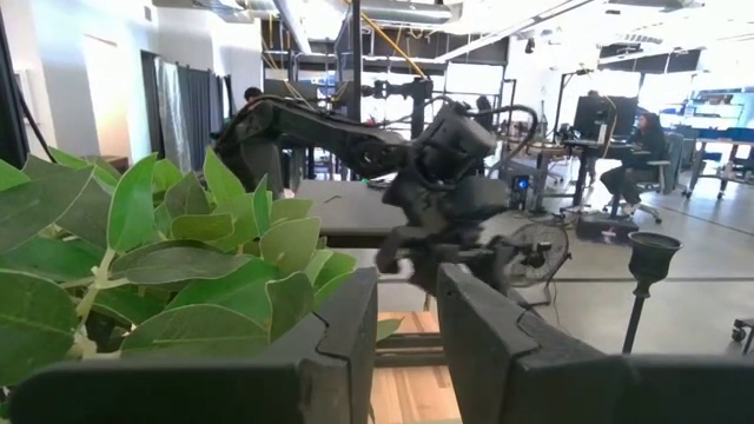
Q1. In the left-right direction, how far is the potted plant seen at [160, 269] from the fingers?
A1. 7.2 centimeters left

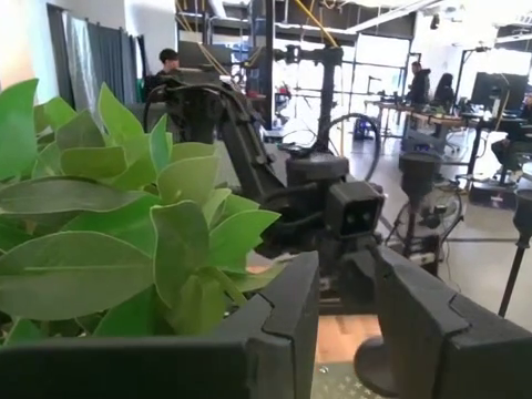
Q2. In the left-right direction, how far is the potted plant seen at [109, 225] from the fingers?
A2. 7.1 centimeters left

